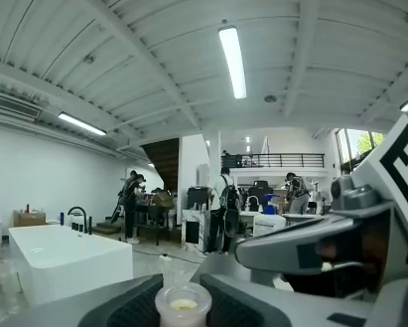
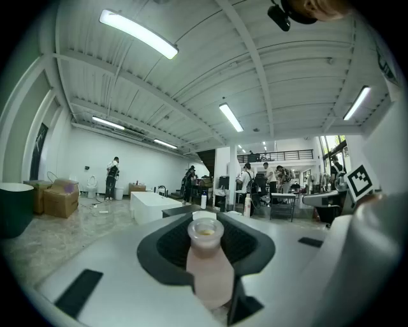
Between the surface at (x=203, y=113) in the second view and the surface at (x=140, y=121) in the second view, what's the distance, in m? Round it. About 2.4m.
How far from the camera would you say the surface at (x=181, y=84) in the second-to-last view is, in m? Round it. Its depth is about 2.7m.
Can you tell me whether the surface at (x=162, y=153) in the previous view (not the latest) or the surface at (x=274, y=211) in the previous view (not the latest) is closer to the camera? The surface at (x=274, y=211) in the previous view (not the latest).
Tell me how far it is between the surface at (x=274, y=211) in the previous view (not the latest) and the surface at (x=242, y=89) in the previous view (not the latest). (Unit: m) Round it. I'd say 2.4m.
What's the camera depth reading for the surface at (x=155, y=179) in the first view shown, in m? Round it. Depth: 6.8m.
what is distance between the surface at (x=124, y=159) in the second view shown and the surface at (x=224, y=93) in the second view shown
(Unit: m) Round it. It comes to 4.9m.
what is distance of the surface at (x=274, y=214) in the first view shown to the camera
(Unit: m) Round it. About 0.4m.
